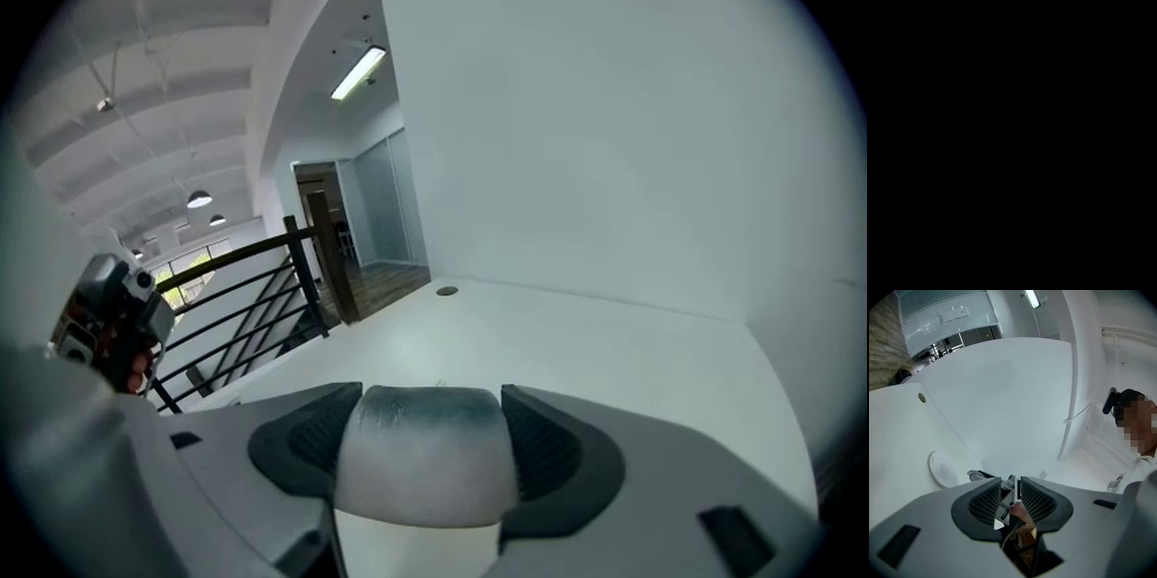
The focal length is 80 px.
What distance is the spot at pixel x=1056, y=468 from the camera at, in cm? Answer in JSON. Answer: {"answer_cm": 202.0}
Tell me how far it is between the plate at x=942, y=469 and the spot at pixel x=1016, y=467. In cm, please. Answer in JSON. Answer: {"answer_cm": 111.1}
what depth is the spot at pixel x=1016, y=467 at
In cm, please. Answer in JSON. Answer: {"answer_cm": 126.3}
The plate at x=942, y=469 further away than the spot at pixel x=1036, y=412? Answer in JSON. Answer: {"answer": false}
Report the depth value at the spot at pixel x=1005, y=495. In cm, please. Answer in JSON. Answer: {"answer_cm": 20.4}
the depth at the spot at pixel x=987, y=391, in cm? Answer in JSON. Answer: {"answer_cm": 55.0}
